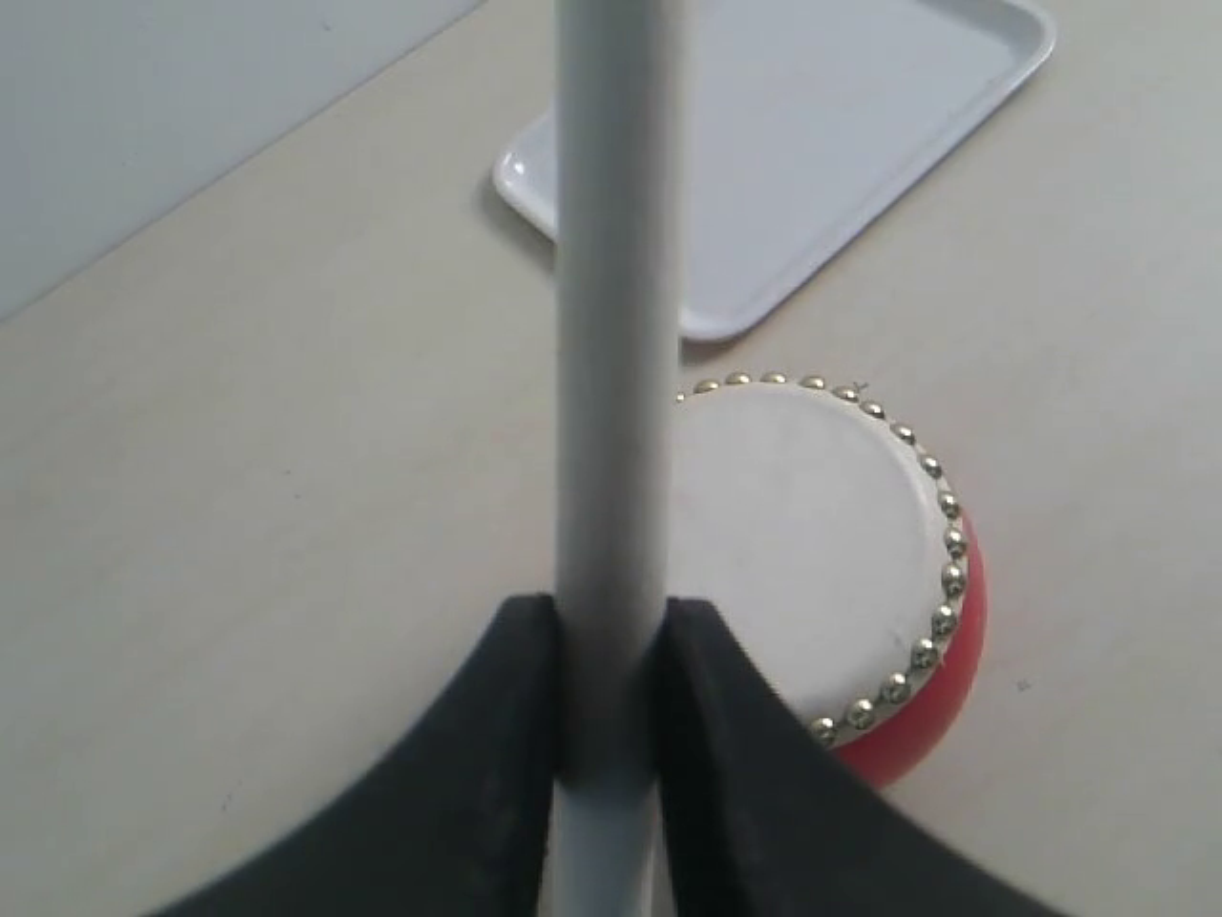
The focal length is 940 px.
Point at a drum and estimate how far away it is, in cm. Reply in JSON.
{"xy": [821, 530], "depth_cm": 27.8}
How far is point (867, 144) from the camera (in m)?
0.484
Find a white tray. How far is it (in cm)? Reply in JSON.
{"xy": [829, 104], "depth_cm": 50.5}
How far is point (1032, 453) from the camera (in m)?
0.385
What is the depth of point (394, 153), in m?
0.575
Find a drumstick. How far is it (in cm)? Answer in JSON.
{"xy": [621, 62], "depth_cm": 8.6}
